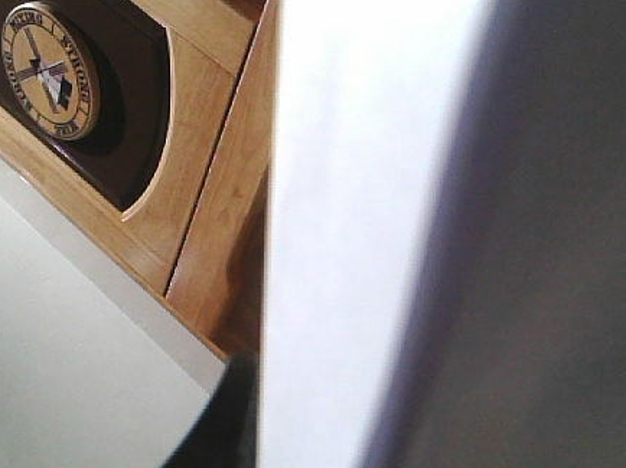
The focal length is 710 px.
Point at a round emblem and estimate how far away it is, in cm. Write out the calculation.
Location: (52, 72)
Opposite edges: (18, 6), (84, 136)
Span in the image = √((84 − 18)² + (136 − 6)²) = 146 px
Actual span ≈ 15.7 cm
Depth = focal length × actual span ÷ span in the image = 710 × 15.7 ÷ 146 = 76.3 cm
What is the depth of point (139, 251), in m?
0.86
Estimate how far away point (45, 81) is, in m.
0.82
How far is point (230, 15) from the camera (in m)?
0.61
